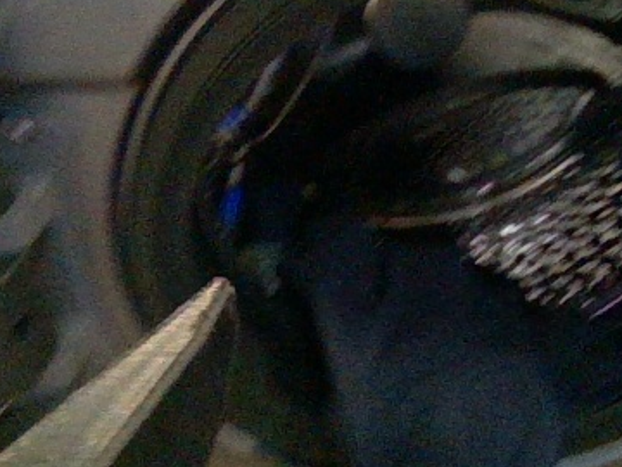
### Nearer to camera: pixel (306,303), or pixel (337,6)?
Going with pixel (337,6).

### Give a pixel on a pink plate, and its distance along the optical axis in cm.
I can't tell, because I don't see any pink plate.

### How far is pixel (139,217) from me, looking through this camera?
34.1 centimeters.

